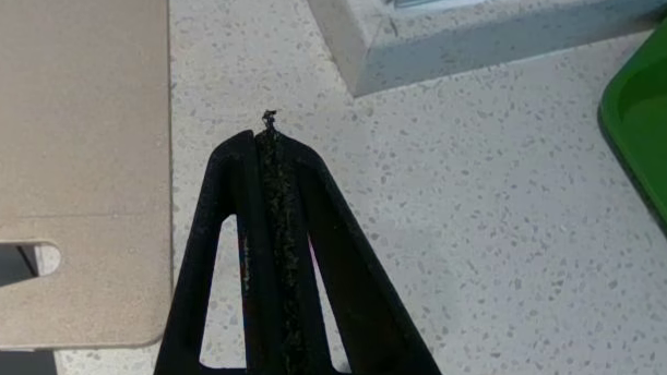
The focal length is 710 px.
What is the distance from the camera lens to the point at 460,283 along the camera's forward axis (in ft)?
1.072

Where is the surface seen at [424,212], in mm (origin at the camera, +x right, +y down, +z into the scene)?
(41, 11, 341)

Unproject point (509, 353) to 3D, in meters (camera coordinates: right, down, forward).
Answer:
(0.072, 0.070, 0.315)

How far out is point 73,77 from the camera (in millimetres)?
344

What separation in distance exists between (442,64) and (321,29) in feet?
0.215

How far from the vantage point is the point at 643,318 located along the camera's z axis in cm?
33.2

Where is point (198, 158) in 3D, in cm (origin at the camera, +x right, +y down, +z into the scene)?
(-6.6, -1.4, 33.6)

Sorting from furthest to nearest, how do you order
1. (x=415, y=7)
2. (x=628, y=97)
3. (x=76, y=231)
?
(x=628, y=97)
(x=415, y=7)
(x=76, y=231)

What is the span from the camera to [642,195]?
0.363m

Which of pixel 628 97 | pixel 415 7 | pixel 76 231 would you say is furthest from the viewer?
pixel 628 97

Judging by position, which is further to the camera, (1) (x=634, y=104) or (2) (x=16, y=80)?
(1) (x=634, y=104)

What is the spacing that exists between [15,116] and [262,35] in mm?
136

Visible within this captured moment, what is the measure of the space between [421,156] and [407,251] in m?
0.052

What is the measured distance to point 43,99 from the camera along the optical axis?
0.335 metres

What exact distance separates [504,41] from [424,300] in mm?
142

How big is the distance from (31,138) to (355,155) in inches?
6.25

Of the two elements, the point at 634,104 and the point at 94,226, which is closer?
the point at 94,226

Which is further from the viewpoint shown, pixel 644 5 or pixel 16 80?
pixel 644 5

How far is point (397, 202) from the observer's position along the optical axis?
342mm

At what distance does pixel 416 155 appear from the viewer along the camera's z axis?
14.00 inches

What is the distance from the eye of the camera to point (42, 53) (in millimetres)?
347

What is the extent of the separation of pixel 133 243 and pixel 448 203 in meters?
0.148

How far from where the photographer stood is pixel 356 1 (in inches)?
13.30
